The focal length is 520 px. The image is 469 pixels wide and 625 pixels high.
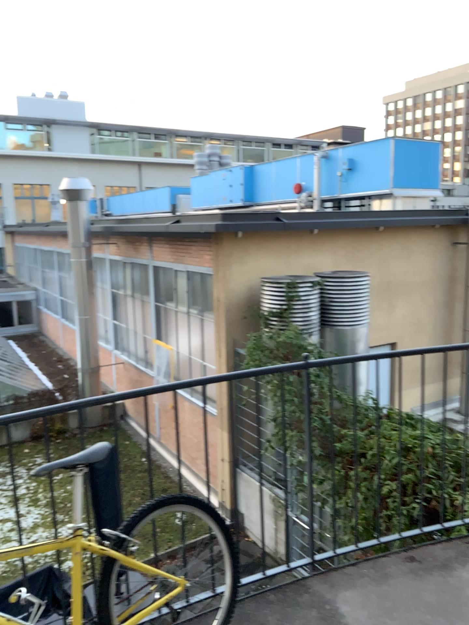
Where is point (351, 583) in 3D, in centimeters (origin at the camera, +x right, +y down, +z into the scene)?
(54, 126, 238)

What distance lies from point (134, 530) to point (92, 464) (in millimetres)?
343

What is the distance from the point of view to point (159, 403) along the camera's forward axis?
2.12m

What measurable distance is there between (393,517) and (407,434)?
1.42 feet

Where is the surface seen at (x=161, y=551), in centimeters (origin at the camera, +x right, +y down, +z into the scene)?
(-29, 99, 210)

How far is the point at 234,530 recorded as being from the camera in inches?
90.0

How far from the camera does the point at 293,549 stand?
8.09 feet

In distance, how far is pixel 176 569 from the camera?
6.82 feet

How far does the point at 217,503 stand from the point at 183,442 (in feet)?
1.05

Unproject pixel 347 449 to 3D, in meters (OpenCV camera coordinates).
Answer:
(0.55, 0.69, 2.52)

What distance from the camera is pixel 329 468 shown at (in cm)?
250

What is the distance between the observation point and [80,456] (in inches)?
75.0

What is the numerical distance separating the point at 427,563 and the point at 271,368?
125 centimetres

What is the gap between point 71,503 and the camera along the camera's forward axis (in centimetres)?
185

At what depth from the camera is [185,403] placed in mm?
2145

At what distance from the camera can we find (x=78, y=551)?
1.78 m
